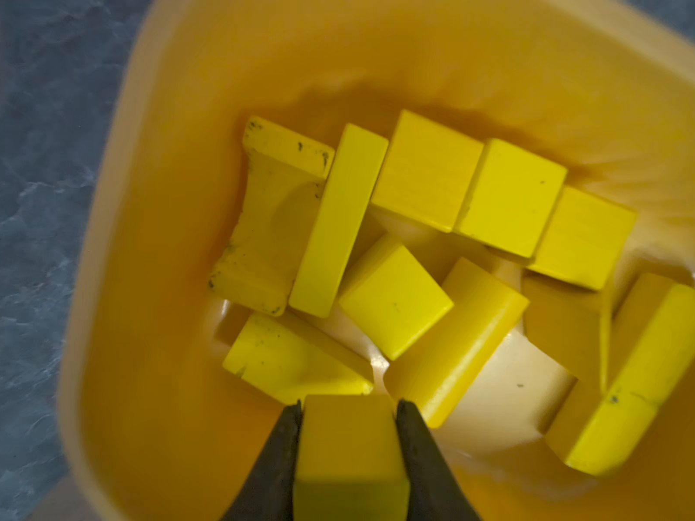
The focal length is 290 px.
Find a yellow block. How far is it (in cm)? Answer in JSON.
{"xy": [348, 452], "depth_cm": 7.2}
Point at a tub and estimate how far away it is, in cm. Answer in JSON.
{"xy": [137, 235], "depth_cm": 7.2}
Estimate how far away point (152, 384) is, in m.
0.096
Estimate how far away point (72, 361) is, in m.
0.070
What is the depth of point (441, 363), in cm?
11.2
